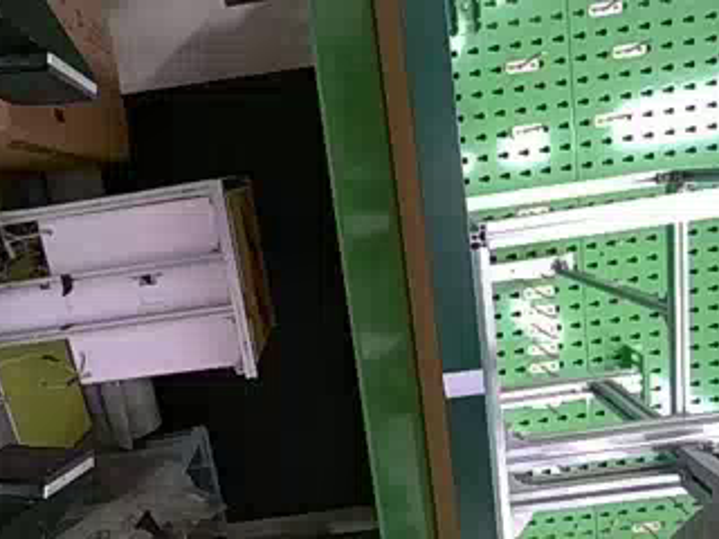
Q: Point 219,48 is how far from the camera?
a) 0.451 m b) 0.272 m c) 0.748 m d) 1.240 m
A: d) 1.240 m
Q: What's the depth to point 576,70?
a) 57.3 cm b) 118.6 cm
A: b) 118.6 cm
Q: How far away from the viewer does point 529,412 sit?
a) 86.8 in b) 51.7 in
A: b) 51.7 in
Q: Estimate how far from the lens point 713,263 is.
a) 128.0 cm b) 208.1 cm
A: a) 128.0 cm
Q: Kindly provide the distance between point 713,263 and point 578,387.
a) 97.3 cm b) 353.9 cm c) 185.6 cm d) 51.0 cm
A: a) 97.3 cm
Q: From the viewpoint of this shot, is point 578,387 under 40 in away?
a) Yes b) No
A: a) Yes
